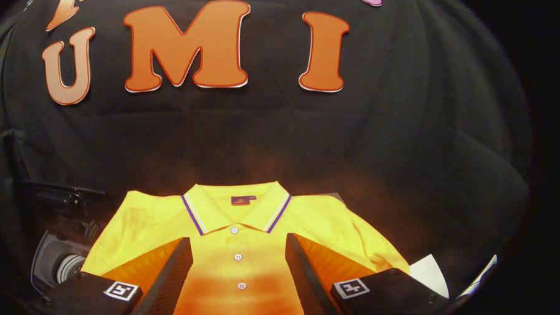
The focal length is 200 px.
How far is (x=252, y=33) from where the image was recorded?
485 mm

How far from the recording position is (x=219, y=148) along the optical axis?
66.7cm

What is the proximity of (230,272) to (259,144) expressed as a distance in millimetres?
544

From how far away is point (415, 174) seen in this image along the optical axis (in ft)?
2.826

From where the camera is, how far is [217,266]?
0.190 meters

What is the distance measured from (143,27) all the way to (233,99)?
402mm

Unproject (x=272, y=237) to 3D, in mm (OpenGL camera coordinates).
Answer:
(-5, -117, -242)

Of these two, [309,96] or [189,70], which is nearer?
[189,70]

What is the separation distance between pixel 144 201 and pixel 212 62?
1.532ft

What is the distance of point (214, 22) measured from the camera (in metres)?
0.435

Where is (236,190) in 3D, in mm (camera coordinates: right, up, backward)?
(-72, -64, -335)

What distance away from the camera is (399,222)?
3.115ft

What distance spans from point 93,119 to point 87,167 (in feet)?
0.886

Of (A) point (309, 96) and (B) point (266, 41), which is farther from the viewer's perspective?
(A) point (309, 96)

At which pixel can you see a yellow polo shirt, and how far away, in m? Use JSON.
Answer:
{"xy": [238, 294], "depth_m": 0.160}

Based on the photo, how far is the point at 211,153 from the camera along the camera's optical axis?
67.1cm

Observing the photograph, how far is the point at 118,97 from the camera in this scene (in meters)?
0.469

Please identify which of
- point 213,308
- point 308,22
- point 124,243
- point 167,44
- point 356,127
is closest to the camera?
point 213,308
